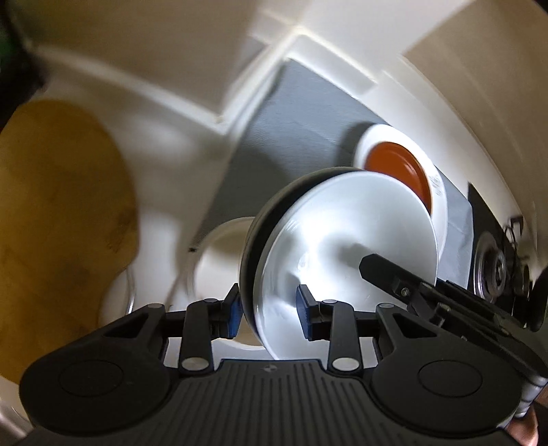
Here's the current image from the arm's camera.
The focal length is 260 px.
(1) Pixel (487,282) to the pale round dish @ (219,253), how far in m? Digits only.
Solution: 0.586
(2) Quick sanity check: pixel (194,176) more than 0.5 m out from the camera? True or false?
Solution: False
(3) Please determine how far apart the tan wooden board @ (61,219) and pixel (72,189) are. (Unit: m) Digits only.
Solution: 0.033
